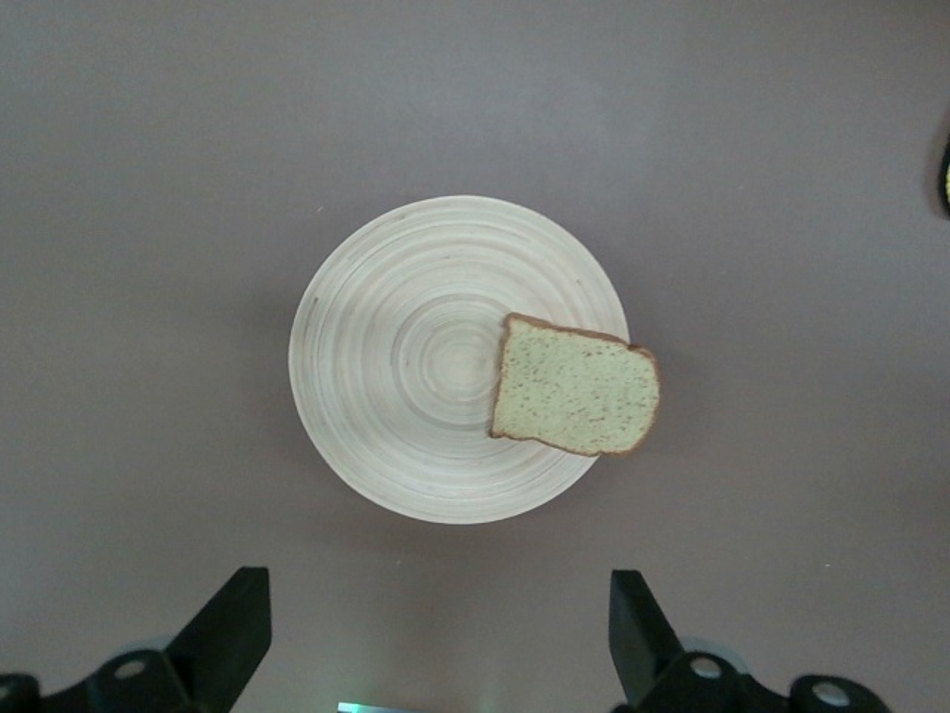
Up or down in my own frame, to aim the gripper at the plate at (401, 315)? Up
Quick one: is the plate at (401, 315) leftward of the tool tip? Yep
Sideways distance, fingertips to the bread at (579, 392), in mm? Right: 97 mm
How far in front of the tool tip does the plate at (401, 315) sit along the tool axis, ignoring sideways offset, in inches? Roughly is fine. Approximately 14 in
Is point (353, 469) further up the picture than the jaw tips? Yep
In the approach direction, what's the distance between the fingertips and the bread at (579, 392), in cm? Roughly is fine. Approximately 34 cm
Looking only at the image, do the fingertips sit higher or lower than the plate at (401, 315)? Lower
